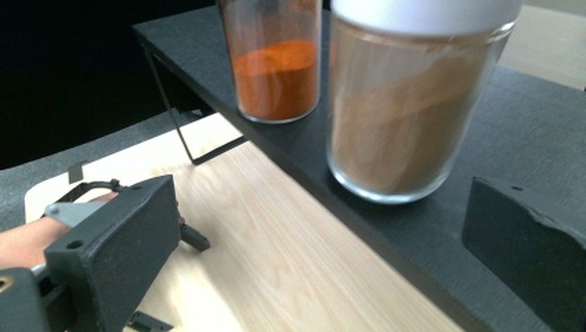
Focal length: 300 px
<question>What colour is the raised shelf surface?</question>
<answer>Dark grey or black</answer>
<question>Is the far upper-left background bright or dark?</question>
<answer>The upper-left background is very dark.</answer>
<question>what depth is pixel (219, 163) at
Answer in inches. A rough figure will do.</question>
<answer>18</answer>
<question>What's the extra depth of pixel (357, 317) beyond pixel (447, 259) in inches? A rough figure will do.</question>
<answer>7</answer>
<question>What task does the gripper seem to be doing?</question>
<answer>It seems to be reaching toward a spice jar on a raised shelf, perhaps to pick it up or having just placed it.</answer>
